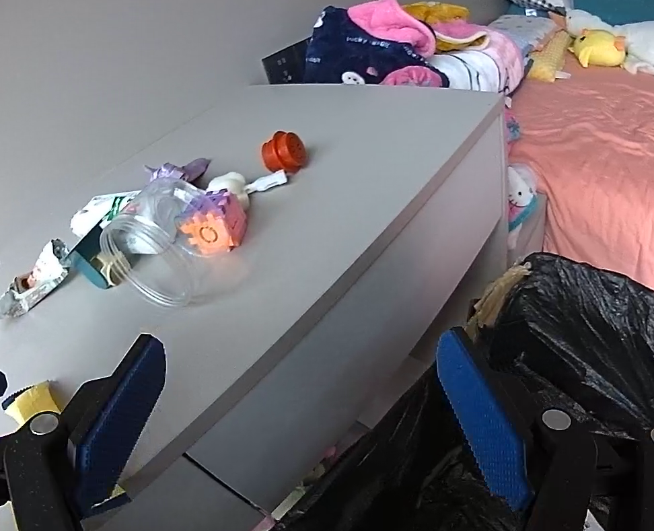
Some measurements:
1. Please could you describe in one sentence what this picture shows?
An open gripper with blue pads is over a light-coloured table scattered with a clear jar and small items, with a black plastic bag beside it and a bed with a pinkish-orange sheet, clothes and soft toys behind.
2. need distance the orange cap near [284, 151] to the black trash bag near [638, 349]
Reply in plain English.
Around 38.8 centimeters, point to point.
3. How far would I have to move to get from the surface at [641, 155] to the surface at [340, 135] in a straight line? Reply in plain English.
About 76.2 centimeters apart.
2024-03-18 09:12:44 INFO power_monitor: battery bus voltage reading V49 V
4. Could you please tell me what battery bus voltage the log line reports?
The log line reports a battery bus voltage of V49 V.
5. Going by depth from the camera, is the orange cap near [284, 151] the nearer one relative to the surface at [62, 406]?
No.
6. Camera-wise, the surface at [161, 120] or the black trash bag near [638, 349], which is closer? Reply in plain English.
The black trash bag near [638, 349], by the look of it.
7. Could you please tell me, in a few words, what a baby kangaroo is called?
A joey
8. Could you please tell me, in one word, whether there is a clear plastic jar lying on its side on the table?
Yes
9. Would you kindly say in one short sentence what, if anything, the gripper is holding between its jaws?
The gripper isn't holding anything between its open jaws.
